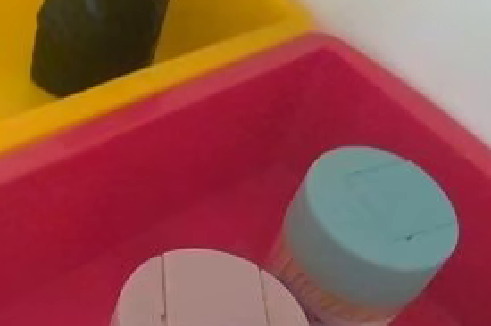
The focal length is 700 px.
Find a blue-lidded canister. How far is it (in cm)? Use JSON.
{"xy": [370, 230], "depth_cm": 20.1}
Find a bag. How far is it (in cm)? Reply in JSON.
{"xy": [104, 6], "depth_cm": 28.3}
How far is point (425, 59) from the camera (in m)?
0.277
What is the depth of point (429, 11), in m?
0.268
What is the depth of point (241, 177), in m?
0.303
